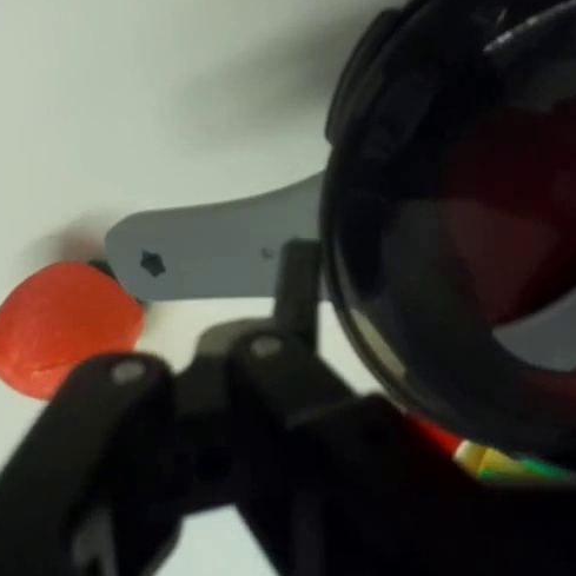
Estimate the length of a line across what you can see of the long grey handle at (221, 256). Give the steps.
Physical span ≈ 2.4 cm
Edge pixels: (210, 203), (230, 297)
Span in the image = √((230 − 210)² + (297 − 203)²) = 96 px
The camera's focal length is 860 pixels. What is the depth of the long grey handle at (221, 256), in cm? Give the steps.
Depth = focal length × physical span ÷ span in the image = 860 × 2.4 ÷ 96 = 21.5 cm
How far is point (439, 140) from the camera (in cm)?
16.1
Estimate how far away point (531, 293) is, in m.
0.167
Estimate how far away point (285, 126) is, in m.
0.277
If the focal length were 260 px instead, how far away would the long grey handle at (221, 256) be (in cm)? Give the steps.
Depth = focal length × physical span ÷ span in the image = 260 × 2.4 ÷ 96 = 6.5 cm
